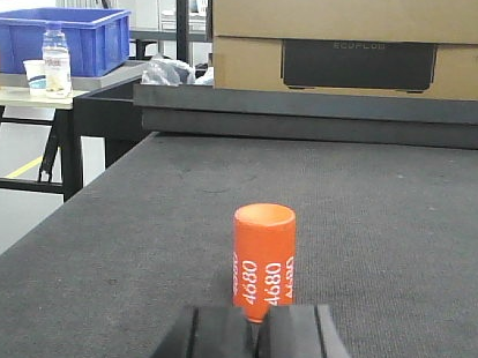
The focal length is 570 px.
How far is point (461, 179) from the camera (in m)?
0.76
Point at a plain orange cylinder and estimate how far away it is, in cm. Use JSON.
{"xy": [262, 225], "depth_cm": 39.3}
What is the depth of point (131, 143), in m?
1.42
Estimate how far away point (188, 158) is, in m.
0.82
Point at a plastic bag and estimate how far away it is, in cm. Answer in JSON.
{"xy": [162, 72], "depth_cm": 144.2}
